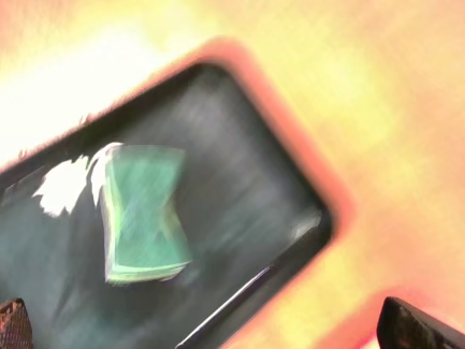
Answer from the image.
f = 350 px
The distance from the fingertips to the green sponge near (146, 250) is 18.2 cm.
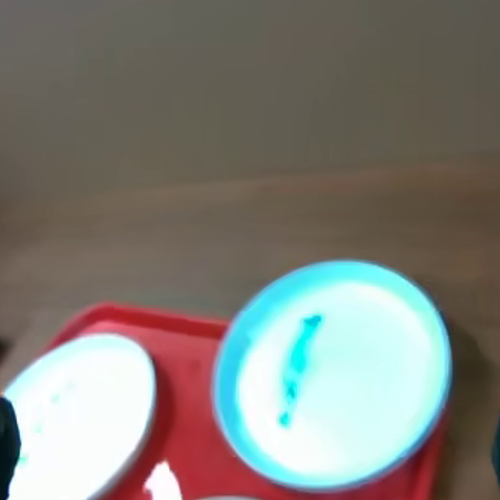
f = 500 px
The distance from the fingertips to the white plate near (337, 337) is 32.2 cm.
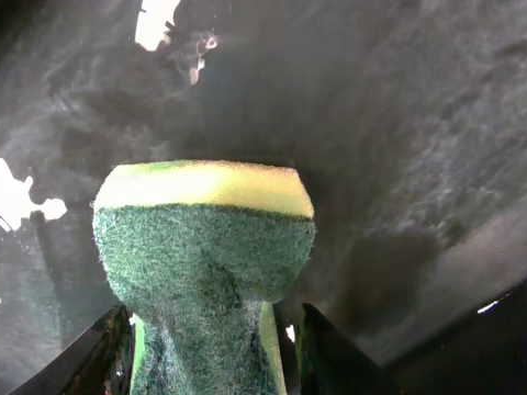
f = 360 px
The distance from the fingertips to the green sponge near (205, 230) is 3.5 cm.
